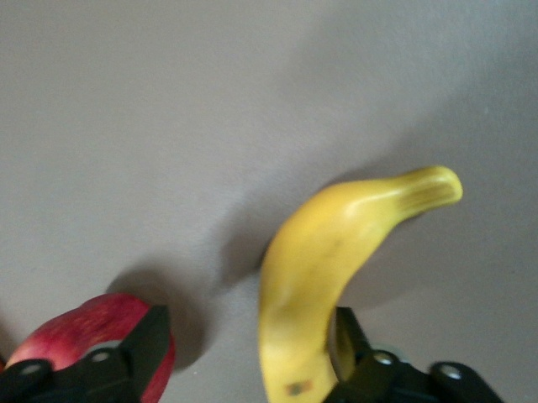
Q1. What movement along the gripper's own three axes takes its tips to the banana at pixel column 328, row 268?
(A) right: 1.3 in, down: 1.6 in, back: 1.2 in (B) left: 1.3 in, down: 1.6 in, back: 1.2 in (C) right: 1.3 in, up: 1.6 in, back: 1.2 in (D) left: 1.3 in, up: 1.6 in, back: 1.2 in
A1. C

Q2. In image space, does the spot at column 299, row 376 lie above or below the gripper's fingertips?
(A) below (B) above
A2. A

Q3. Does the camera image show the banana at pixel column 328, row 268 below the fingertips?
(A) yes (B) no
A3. B

